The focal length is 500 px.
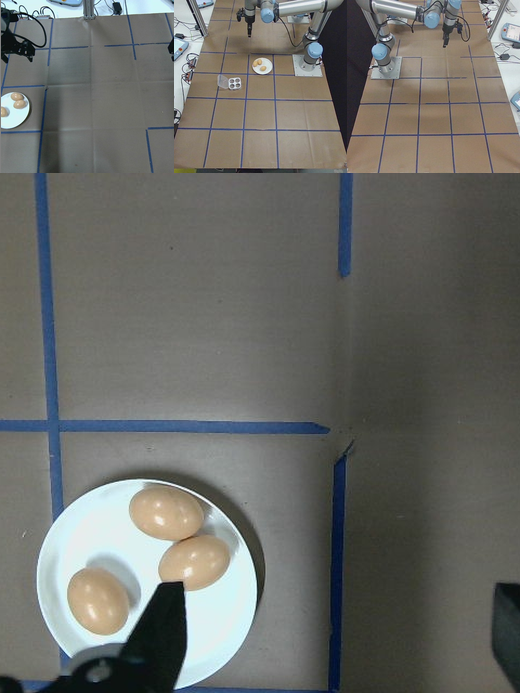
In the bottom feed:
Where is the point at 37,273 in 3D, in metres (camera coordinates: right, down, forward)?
(-0.178, -0.128, 0.413)

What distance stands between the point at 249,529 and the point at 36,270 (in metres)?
0.272

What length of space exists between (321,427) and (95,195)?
0.834ft

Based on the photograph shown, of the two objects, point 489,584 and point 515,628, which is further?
point 489,584

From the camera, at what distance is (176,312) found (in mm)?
405

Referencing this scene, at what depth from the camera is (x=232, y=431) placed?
16.24 inches

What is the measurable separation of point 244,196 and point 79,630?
386 millimetres

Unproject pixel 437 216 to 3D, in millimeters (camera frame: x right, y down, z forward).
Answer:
(135, -165, 375)

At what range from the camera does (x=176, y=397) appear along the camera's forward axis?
1.358ft

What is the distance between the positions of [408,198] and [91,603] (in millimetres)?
398

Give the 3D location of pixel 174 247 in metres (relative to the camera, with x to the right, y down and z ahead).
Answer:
(-0.067, -0.146, 0.398)

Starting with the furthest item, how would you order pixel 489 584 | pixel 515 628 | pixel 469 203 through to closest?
pixel 489 584, pixel 469 203, pixel 515 628

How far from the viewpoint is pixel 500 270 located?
0.374 metres

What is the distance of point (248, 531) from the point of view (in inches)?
16.62

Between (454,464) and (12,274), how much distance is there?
15.29 inches

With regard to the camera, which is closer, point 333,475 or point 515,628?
point 515,628

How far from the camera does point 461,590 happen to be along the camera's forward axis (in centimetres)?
40.9

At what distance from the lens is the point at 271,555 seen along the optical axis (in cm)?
42.3

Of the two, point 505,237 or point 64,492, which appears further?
point 64,492

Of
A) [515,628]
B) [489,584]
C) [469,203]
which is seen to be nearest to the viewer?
[515,628]

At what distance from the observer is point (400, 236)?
0.379 m

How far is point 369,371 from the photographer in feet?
1.295

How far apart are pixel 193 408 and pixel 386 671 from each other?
0.279 metres
